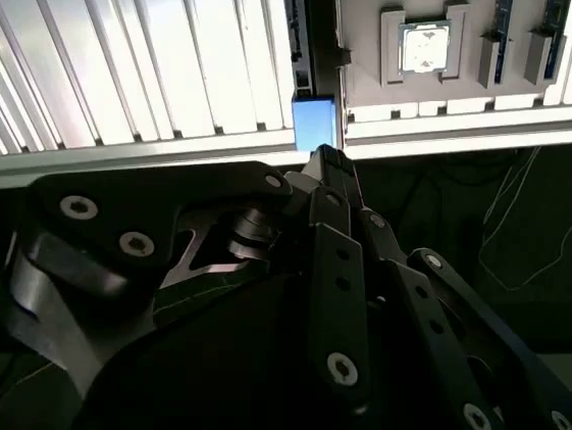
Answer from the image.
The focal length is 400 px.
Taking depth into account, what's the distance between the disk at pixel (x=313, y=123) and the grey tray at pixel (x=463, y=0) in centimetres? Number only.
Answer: 19
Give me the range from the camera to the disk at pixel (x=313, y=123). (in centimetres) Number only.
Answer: 19
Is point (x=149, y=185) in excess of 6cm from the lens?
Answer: yep
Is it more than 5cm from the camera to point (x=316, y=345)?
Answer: yep
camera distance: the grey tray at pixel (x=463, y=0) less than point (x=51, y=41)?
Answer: yep
